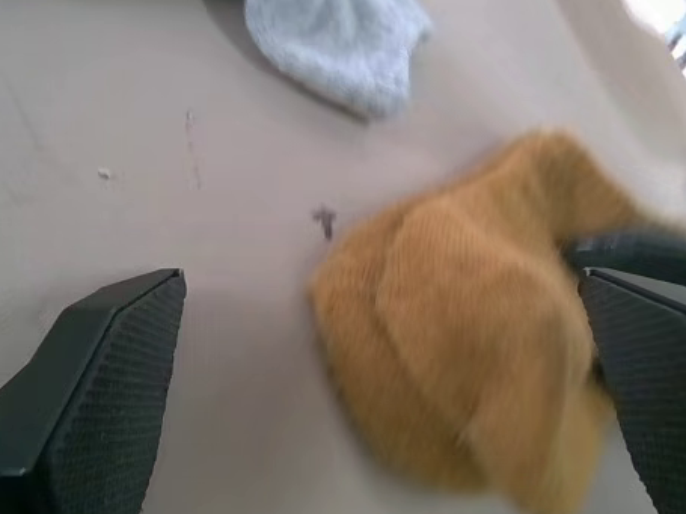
**Question:** please estimate depth for the spot at (647,255)
I need it in millimeters.
**Answer:** 197mm

**Question:** More than 80mm between the camera and the spot at (303,149)?
**Answer:** yes

**Question:** Compare the depth of the spot at (338,91) and the spot at (59,109); which is closer to the camera?
**Answer:** the spot at (59,109)

**Question:** What's the camera's distance to the spot at (391,373) in millimeters?
**Answer:** 122mm

